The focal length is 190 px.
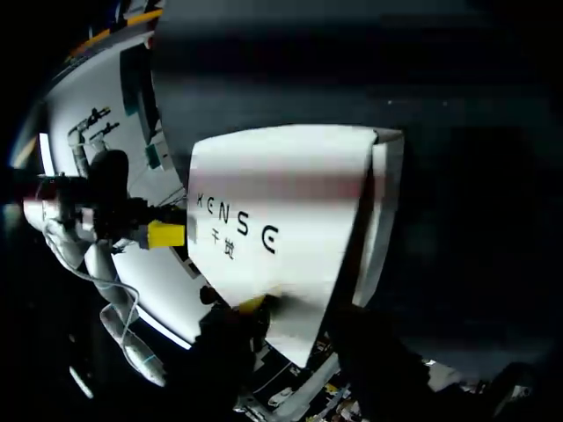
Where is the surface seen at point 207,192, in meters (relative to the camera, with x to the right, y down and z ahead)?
(-0.080, -0.031, 0.155)

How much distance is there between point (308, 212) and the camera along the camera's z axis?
8.7 centimetres

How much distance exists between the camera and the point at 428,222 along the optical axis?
0.093 metres

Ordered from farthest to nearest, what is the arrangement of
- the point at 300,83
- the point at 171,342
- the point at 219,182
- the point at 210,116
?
the point at 171,342
the point at 210,116
the point at 219,182
the point at 300,83

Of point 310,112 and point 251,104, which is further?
point 251,104

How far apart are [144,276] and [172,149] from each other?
318.2cm

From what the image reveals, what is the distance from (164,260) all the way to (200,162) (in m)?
3.465

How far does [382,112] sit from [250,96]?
120mm

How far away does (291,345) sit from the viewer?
0.342 ft

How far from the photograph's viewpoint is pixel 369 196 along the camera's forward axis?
7.3 cm

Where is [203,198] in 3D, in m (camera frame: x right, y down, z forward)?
(-0.088, -0.027, 0.163)

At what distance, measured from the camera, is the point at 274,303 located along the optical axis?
11.4 cm

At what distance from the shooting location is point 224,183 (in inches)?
5.06

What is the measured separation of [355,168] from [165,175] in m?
2.965

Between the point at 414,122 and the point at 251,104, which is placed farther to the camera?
the point at 251,104

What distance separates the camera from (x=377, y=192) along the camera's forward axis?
0.233ft

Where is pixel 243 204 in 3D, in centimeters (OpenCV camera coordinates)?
(-3.2, -1.3, 11.1)

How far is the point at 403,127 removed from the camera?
2.98 inches

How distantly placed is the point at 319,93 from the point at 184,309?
4.226 meters

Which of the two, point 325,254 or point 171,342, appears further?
point 171,342

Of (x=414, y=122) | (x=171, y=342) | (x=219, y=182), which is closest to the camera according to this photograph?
(x=414, y=122)

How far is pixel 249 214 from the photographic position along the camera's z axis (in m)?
0.111

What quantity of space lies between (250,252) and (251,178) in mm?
48
